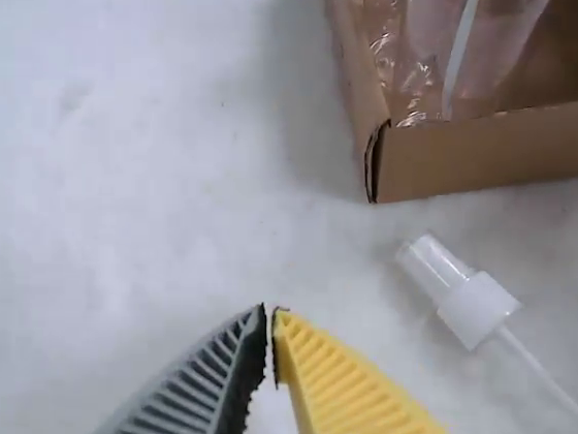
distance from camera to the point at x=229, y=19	25.9 cm
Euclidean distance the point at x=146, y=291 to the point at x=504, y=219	14.6 cm
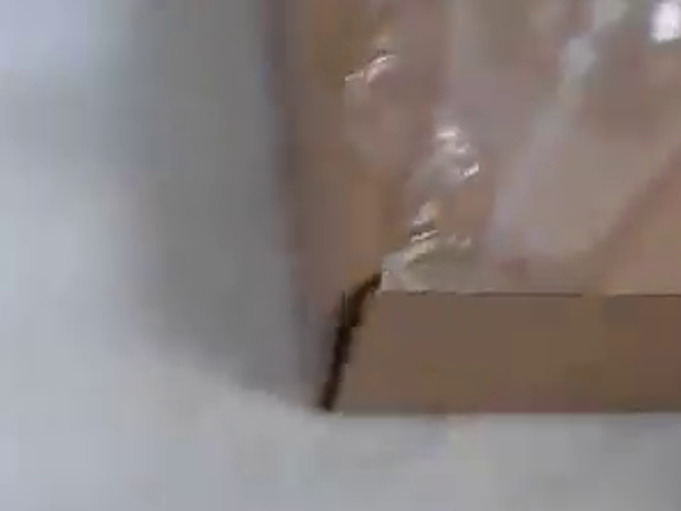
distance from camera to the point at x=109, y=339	20.4 cm
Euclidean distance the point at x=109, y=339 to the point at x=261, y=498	4.5 cm
